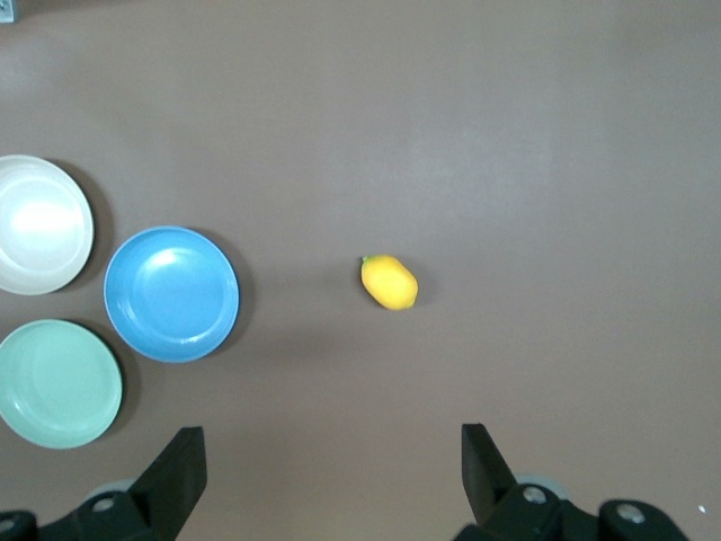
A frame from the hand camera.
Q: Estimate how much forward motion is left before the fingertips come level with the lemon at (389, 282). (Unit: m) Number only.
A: 0.427
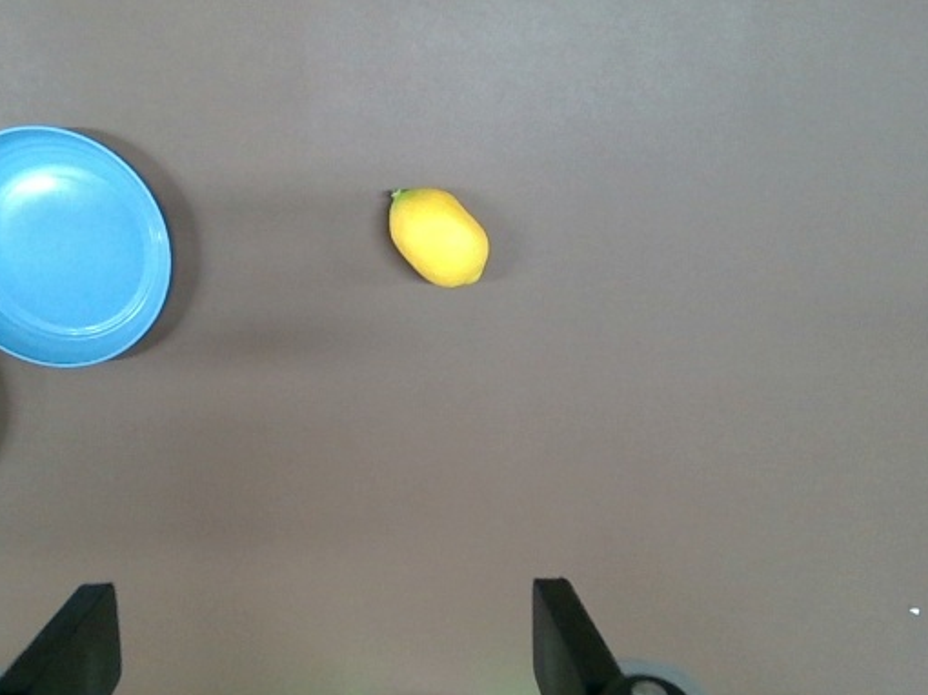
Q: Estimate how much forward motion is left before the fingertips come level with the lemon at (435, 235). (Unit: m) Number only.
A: 0.382
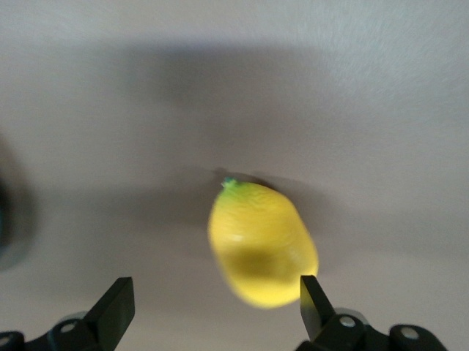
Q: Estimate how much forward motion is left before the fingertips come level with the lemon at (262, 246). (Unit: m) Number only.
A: 0.014
